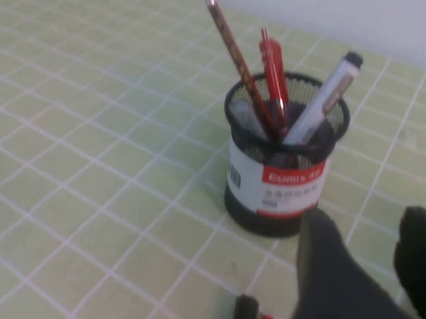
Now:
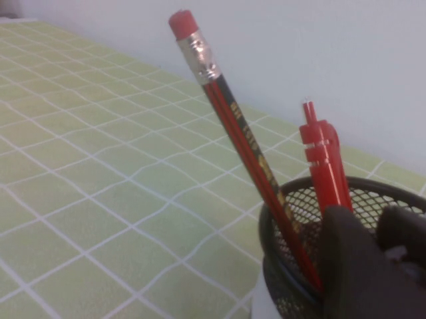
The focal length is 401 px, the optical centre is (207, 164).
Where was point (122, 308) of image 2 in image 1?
[150, 162]
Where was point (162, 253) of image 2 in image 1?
[167, 131]
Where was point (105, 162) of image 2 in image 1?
[115, 75]
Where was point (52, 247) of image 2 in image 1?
[100, 136]
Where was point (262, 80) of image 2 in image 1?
out of view
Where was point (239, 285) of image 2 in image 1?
[216, 142]
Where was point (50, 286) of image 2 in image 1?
[106, 157]
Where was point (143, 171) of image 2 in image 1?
[143, 78]
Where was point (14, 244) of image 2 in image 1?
[76, 138]
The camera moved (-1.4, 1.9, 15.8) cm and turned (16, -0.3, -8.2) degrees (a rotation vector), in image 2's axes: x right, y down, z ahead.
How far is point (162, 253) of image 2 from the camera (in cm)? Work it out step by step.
Same point in image 1: (167, 131)
Lens distortion: small
With the camera's turn undone = (167, 131) rotated by (-16, 0.3, 8.2) degrees = (166, 238)
Disparity in y = 238 - 253 = -15 px
Pixels from centre = 238 - 164 = 74 px
Depth = (focal length × move down - pixels from centre × move ahead) / disparity = (401 × 1.9 - 74 × 15.8) / (-15) = (761.9 - 1169.2) / (-15) = -407.3 / (-15) = 27.2 cm
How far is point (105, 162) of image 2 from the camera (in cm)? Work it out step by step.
Same point in image 1: (115, 75)
Lens distortion: small
With the camera's turn undone = (115, 75) rotated by (-16, 0.3, 8.2) degrees = (125, 176)
Disparity in x = 125 - 105 = 20 px
Pixels from centre = 125 - 207 = -82 px
Depth = (focal length × move right - pixels from centre × move ahead) / disparity = (401 × (-1.4) - (-82) × 15.8) / 20 = (-561.4 - (-1295.6)) / 20 = 734.2 / 20 = 36.7 cm
